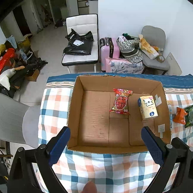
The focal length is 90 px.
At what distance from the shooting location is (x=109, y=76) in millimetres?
326

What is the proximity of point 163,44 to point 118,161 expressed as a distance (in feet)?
4.890

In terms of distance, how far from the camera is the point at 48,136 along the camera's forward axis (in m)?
0.344

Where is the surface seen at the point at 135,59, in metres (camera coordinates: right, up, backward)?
(0.467, 0.460, -0.981)

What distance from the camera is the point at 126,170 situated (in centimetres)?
25.8

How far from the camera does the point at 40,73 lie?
154.8cm

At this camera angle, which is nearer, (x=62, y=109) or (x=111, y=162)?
(x=111, y=162)

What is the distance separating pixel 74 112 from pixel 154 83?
1.127 feet

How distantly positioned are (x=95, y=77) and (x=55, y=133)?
0.288 meters

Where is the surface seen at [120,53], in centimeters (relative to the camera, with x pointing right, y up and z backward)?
(29.3, 55.2, -103.5)

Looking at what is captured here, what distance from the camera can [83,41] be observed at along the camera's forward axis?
3.318ft

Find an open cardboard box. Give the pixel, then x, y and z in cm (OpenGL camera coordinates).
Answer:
(74,106), at (-7.8, -3.8, -32.1)

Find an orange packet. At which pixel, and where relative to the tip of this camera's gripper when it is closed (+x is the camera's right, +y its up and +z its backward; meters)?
[179, 115], offset (0.402, -0.050, -0.177)

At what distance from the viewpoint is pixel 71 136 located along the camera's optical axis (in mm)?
273

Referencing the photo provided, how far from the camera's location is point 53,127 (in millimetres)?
355

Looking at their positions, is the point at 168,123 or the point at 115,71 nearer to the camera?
the point at 168,123

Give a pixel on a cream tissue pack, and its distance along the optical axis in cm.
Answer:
(147, 106), 32.3 cm

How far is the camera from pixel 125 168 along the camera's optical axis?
0.261 m

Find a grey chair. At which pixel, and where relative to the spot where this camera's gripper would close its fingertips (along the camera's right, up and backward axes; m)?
(155,59), offset (0.739, 0.543, -0.807)

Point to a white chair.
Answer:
[82, 22]

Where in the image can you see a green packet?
(189, 114)

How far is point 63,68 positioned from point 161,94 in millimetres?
1599

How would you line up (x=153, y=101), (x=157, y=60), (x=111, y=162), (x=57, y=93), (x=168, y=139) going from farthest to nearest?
(x=157, y=60), (x=57, y=93), (x=153, y=101), (x=111, y=162), (x=168, y=139)
